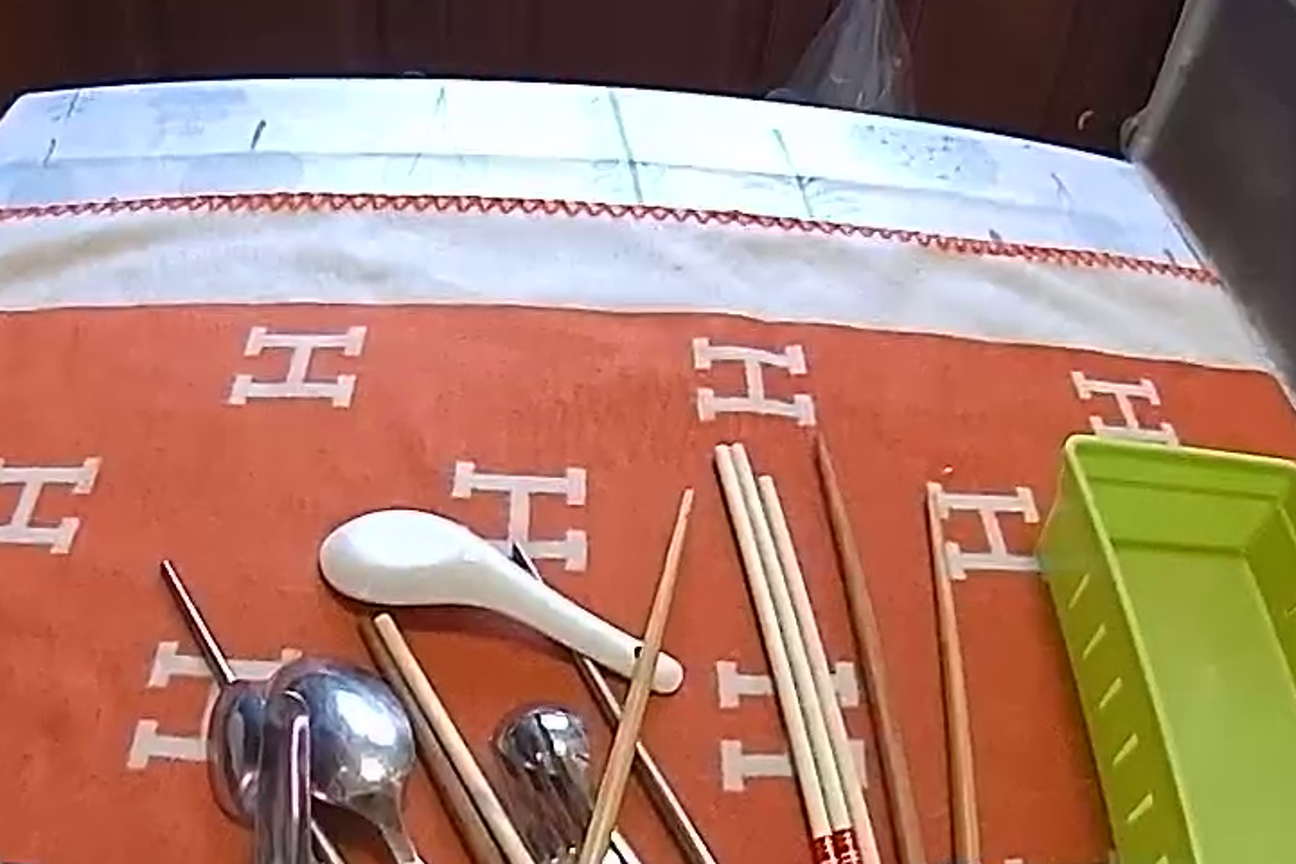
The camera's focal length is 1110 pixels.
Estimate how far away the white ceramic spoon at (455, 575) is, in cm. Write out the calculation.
Real size ≈ 8.8 cm
Edge pixels: (326, 539), (591, 613)
Size in the image = √((591 − 326)² + (613 − 539)²) = 275 px
Depth = focal length × real size ÷ size in the image = 1110 × 8.8 ÷ 275 = 35.5 cm
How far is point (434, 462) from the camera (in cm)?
38.6
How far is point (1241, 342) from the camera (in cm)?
46.1
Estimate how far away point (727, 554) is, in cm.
36.6
